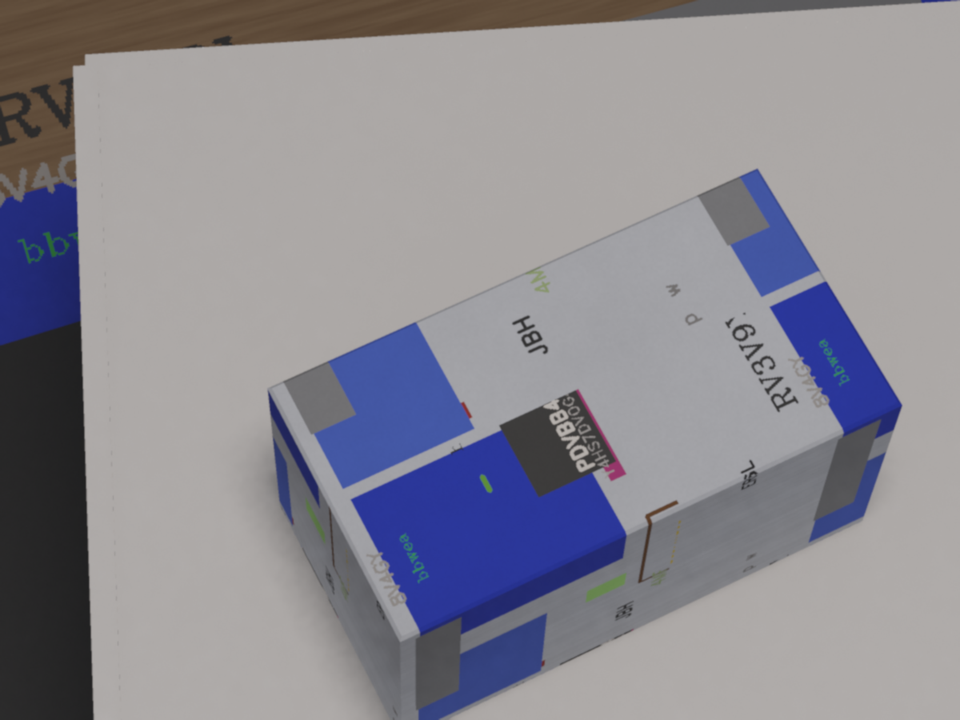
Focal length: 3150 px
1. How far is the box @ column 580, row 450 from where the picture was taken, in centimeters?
Roughly 68.9 cm from the viewpoint.
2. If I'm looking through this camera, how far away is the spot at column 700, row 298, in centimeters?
The camera is 70.5 cm from the spot at column 700, row 298.
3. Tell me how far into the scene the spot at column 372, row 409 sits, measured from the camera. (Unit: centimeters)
Somewhere near 69.2 cm.
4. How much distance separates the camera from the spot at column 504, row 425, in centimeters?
Depth: 69.1 cm.
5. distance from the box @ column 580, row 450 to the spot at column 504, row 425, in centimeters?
The distance is about 1.8 cm.
